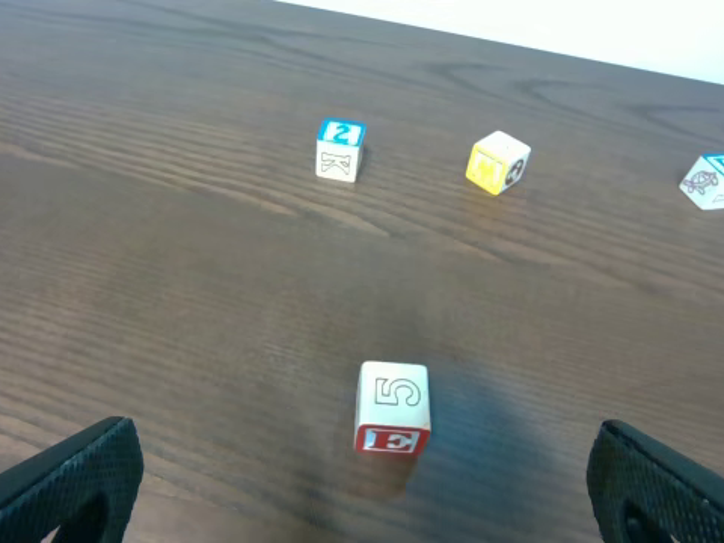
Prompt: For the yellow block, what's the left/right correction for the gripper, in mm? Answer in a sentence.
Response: The left/right displacement of the yellow block relative to the tool tip is 90 millimetres to the right.

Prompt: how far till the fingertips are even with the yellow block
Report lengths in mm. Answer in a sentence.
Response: Along the tool axis, the yellow block sits beyond the tool tip by 276 millimetres.

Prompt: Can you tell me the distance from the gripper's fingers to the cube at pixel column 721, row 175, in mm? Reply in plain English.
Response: Straight-line range from the fingertips to the cube at pixel column 721, row 175: 379 millimetres.

